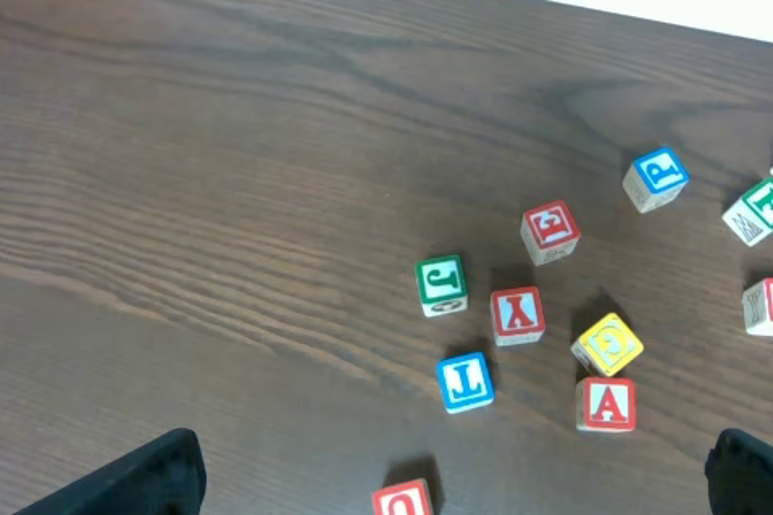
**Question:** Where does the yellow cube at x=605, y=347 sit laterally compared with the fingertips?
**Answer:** That's 96 millimeters to the right.

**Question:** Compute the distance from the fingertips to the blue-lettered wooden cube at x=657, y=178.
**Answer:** 318 millimeters away.

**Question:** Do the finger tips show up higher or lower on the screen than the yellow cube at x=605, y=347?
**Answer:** In the picture, the finger tips appear lower than the yellow cube at x=605, y=347.

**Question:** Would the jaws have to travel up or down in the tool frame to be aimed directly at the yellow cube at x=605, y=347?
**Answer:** The gripper should go down.

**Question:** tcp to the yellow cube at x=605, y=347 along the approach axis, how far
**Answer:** About 201 millimeters along the axis.

